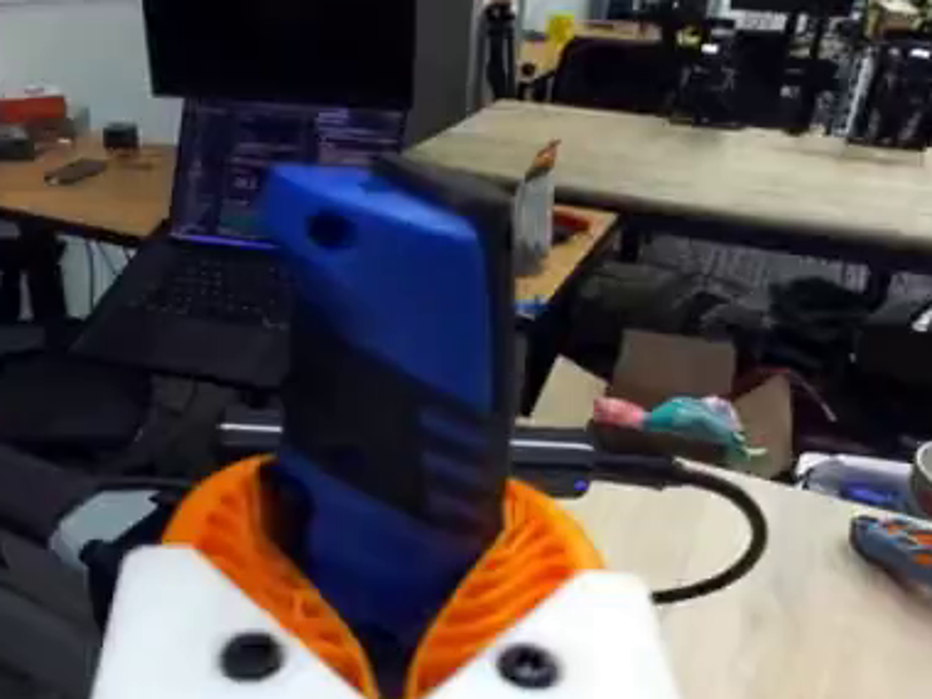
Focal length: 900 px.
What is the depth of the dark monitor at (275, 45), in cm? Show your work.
Actual span: about 59.7 cm
Endpoints: (148, 45), (413, 45)
Span in the image = 413 - 148 = 265 px
Depth = focal length * actual span / span in the image = 900 * 59.7 / 265 = 202.8 cm
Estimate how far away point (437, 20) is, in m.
2.924
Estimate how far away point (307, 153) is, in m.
1.150
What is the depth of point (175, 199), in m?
1.200
